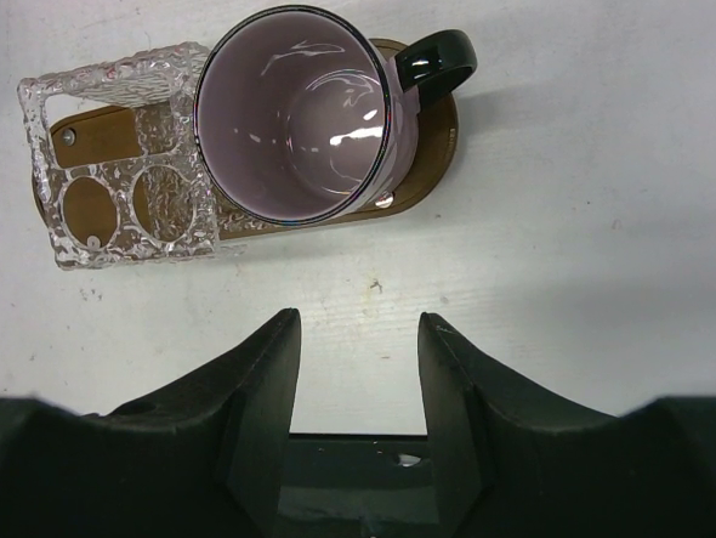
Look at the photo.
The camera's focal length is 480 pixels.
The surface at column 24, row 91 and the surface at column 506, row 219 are 265 mm apart.
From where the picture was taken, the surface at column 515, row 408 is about 73 mm away.
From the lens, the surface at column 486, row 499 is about 68 mm away.
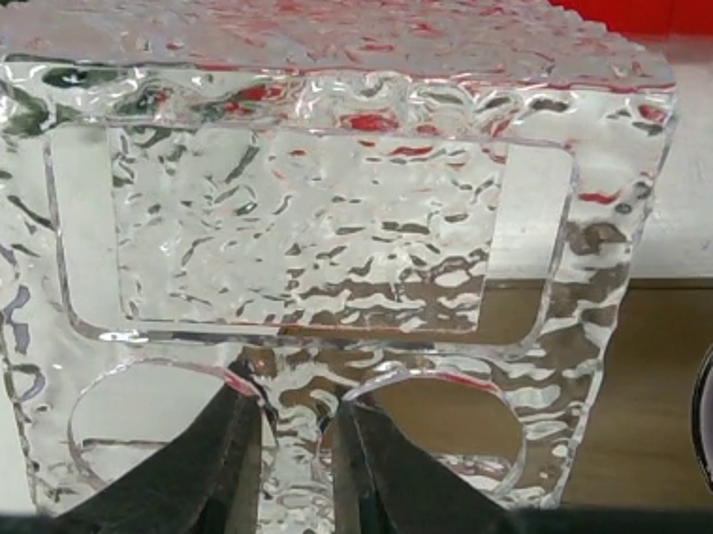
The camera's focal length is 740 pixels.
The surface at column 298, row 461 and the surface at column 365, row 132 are 64 mm apart.
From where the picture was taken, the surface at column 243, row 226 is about 111 mm away.
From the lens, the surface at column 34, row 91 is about 98 mm away.
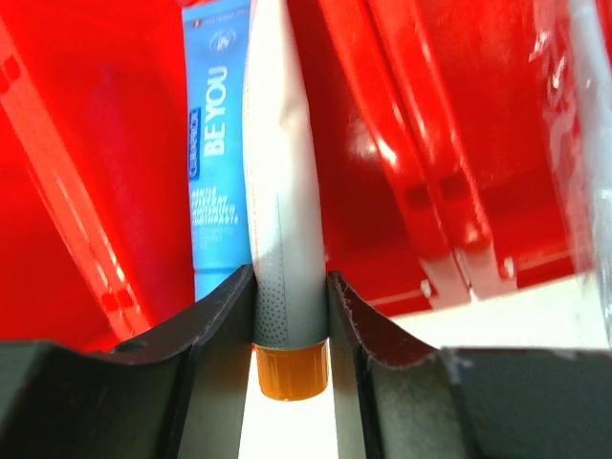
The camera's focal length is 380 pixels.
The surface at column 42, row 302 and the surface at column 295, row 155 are 192 mm apart.
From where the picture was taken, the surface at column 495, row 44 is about 141 mm away.
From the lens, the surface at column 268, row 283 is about 128 mm away.
